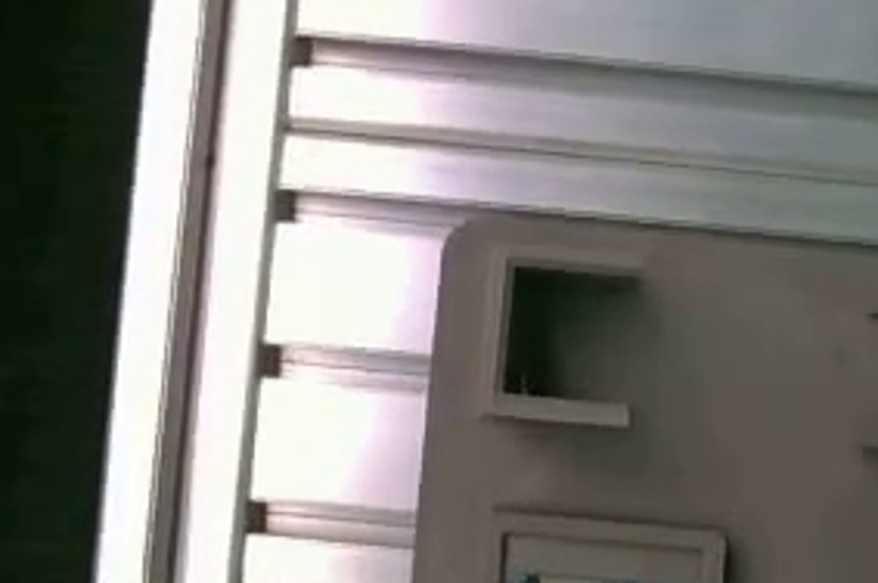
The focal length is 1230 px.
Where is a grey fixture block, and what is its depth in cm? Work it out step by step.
Location: (677, 559)
Opposite edges: (501, 548), (723, 569)
Size in the image = √((723 − 501)² + (569 − 548)²) = 223 px
Physical size ≈ 5.4 cm
Depth = focal length × physical size ÷ size in the image = 1230 × 5.4 ÷ 223 = 29.8 cm
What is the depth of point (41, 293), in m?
1.154
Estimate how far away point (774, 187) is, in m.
0.316
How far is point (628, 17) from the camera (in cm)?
31.6
